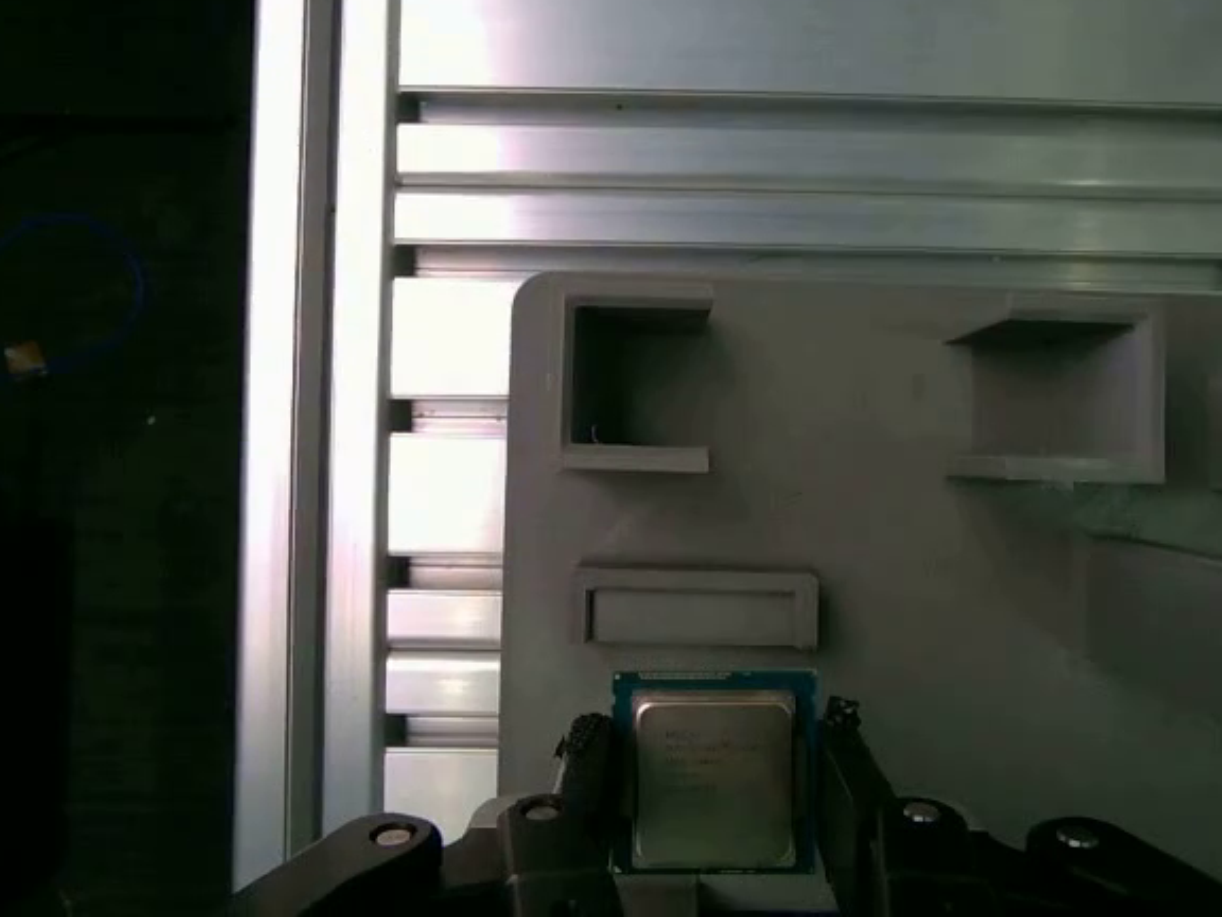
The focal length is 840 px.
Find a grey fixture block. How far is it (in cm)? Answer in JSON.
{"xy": [1070, 370], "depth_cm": 19.8}
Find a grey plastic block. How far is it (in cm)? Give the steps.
Location: (631, 608)
Endpoints: (579, 605), (817, 611)
Span in pixels = sqrt((817 - 579)^2 + (611 - 605)^2) = 238 px
True span: about 5.6 cm
Distance = focal length * true span / span in pixels = 840 * 5.6 / 238 = 19.8 cm
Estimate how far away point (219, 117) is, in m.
1.08
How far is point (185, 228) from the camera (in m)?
1.08
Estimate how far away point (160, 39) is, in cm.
109.0
